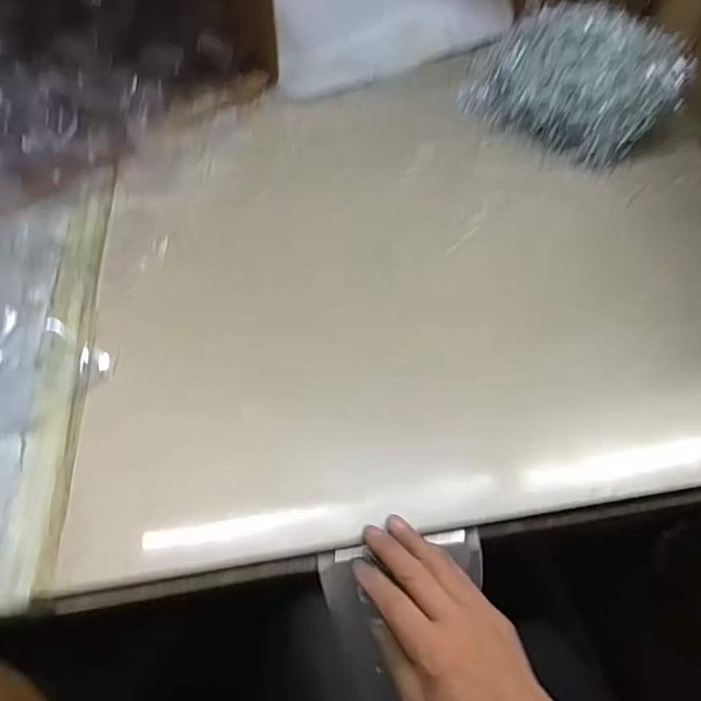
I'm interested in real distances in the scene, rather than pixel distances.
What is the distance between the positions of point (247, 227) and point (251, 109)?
17.9 centimetres

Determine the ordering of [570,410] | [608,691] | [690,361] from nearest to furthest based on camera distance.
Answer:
[690,361], [570,410], [608,691]

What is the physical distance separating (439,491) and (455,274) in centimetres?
25.4

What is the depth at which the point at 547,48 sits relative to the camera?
0.654 m

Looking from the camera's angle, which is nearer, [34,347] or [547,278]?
[34,347]

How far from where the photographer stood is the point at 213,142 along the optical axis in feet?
2.245

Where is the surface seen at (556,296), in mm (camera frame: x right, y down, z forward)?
(217, -57, 572)

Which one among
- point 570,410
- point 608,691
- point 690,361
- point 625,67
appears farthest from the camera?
point 608,691

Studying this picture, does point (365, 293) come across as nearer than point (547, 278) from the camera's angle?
No

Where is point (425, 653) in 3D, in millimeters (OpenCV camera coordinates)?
(43, 174, 310)

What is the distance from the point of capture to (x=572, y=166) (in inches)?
25.23

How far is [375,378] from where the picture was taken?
67.9 centimetres

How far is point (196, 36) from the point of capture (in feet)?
2.240

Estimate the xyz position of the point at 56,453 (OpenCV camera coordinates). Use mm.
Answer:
(-236, 83, 440)

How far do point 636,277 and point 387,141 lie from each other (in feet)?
1.075

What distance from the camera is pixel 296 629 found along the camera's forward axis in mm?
612

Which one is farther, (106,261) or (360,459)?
(360,459)

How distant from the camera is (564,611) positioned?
1.040 m

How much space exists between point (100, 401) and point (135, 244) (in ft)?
0.618

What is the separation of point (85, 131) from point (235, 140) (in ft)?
0.552

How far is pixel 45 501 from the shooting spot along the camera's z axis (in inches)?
16.42

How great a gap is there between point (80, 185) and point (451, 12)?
1.935 ft

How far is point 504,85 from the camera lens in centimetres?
69.0
